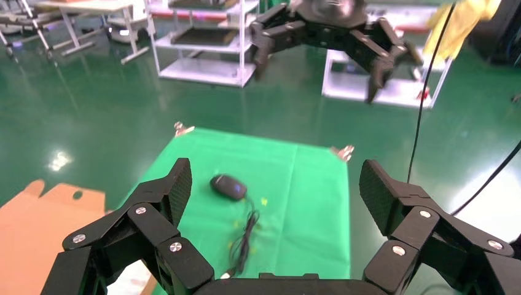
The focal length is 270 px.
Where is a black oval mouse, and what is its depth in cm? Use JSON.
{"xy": [228, 187], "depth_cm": 65.3}
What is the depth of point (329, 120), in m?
2.104
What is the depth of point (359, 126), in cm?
204.0
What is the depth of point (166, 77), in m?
2.624
